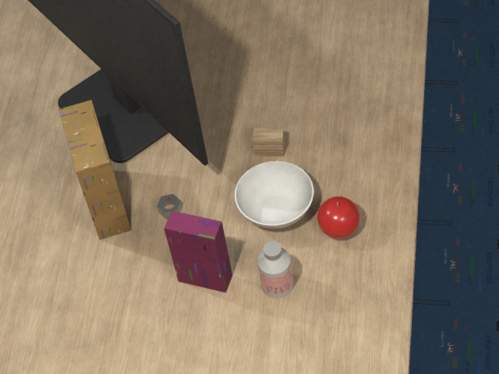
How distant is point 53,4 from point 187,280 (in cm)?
59.9

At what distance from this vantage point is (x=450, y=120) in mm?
3349

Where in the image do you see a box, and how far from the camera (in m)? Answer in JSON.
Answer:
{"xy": [199, 251], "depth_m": 2.045}

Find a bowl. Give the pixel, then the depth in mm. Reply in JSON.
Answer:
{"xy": [274, 194], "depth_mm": 2240}

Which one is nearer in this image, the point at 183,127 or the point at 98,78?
the point at 183,127

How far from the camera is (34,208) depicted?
7.478 feet

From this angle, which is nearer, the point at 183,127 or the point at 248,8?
the point at 183,127

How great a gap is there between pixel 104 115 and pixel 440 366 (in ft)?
3.50

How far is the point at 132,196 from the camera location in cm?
227.4

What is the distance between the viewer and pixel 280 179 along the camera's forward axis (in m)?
2.24

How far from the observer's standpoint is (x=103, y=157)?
2071mm

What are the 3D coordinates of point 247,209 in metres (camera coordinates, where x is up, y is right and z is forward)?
(-0.041, -0.003, 2.209)

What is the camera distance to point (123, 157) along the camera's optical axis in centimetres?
231.7

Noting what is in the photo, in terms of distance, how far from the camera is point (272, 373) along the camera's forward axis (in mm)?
2033

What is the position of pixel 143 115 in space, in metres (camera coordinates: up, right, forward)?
(0.137, -0.204, 2.373)

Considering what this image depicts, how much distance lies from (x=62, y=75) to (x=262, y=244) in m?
0.58

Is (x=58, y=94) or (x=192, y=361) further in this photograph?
(x=58, y=94)

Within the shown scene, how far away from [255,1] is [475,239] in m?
0.95

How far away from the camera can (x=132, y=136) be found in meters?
2.34
